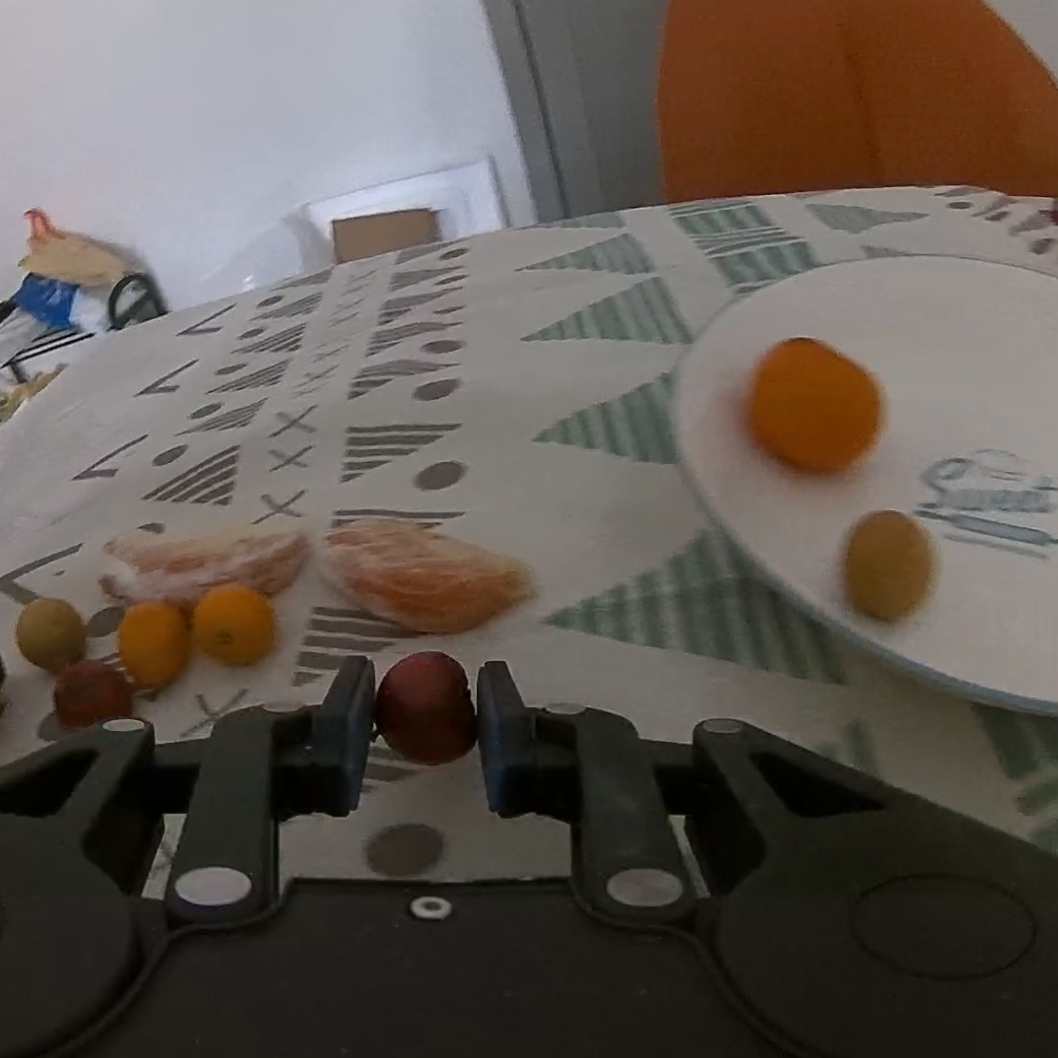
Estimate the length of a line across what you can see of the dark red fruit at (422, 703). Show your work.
Actual span: about 1.9 cm
Endpoints: (411, 655), (436, 764)
Apparent span = sqrt((436 - 411)^2 + (764 - 655)^2) = 112 px
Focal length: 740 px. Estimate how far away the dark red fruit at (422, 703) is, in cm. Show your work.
Depth = focal length * actual span / apparent span = 740 * 1.9 / 112 = 12.6 cm
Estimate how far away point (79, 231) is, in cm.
173.8
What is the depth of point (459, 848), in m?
0.152
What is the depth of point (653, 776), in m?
0.077
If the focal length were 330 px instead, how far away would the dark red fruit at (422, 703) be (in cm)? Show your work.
Depth = focal length * actual span / apparent span = 330 * 1.9 / 112 = 5.6 cm
